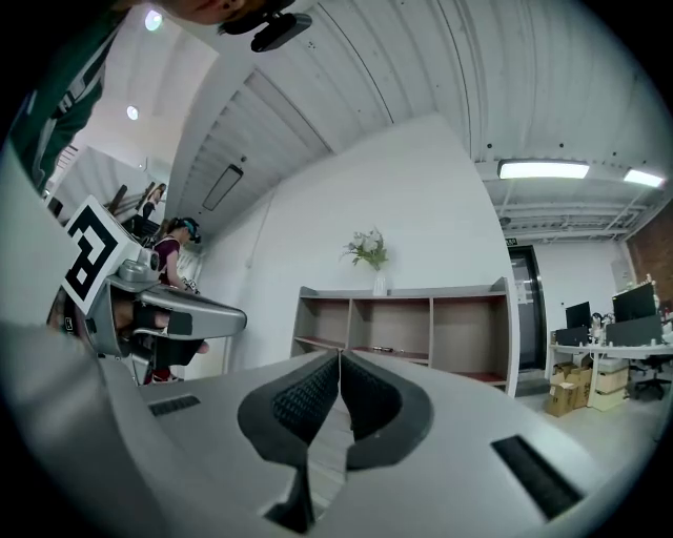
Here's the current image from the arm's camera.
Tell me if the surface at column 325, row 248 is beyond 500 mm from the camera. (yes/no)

Yes

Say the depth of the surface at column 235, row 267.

185.5 cm

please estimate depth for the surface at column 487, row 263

54.1 cm

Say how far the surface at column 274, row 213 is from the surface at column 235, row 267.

88.6 cm

